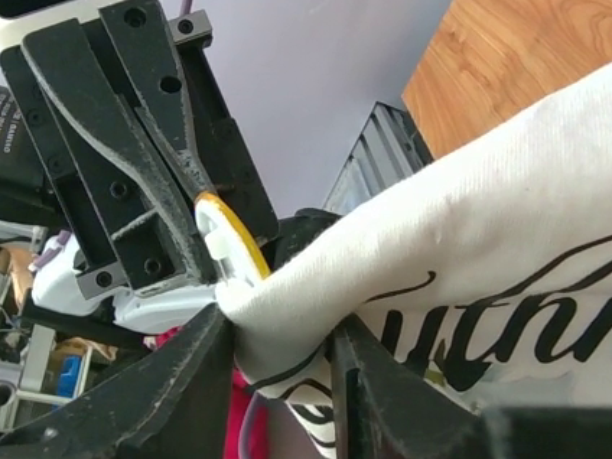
How far is the spot at (x=471, y=119) from the spot at (x=72, y=210)?
(1) 6.9 inches
(2) 15.0 inches
(2) 15.0 inches
Give the depth of the spot at (x=549, y=277) relative to the camera.
(1) 5.2 inches
(2) 3.4 inches
(1) 5.2 inches
What margin of depth does the spot at (x=492, y=58) have over the spot at (x=72, y=210)?
(1) 19.0 inches
(2) 11.3 inches
(2) 11.3 inches
